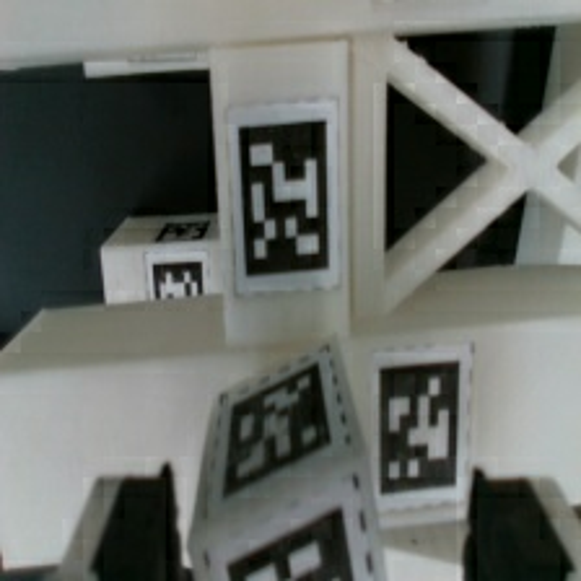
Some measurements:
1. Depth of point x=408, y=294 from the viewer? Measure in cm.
approximately 10.7 cm
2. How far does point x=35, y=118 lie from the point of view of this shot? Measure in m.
approximately 0.187 m
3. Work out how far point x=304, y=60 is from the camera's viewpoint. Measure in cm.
approximately 9.0 cm
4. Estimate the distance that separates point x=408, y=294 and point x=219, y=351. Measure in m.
approximately 0.049 m
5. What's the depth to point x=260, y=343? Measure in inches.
approximately 3.9 in
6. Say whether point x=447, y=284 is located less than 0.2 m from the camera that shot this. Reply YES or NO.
YES
